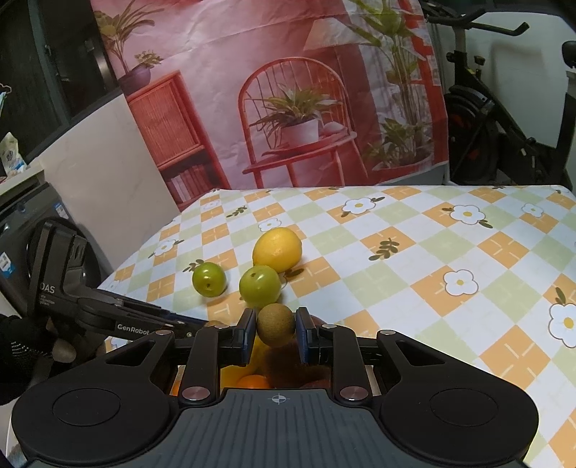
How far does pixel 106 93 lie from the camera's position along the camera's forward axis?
0.990 metres

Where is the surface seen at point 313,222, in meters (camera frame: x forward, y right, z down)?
(0.428, 0.060, -0.048)

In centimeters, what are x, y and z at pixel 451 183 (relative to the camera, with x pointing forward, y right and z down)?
(112.5, 89.3, -35.1)

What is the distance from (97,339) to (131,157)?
1.122 metres

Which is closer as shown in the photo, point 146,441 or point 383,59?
point 146,441

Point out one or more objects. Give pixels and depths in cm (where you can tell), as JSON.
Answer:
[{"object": "washing machine", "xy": [22, 234]}, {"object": "pink printed backdrop", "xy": [288, 108], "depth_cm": 84.3}]

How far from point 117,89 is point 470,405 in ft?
4.589

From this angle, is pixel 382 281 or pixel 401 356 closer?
pixel 401 356

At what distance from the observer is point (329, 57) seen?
0.763 m

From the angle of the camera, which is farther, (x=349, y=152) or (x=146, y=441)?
(x=349, y=152)

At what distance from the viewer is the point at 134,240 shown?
1.271m

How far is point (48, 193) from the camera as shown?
95.6cm

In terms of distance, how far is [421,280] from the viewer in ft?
0.839

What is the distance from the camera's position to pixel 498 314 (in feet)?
0.601

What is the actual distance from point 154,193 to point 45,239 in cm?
112.2

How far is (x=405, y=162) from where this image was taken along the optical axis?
1.026m

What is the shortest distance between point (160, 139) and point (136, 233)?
0.624 meters

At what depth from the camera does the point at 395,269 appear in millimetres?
284
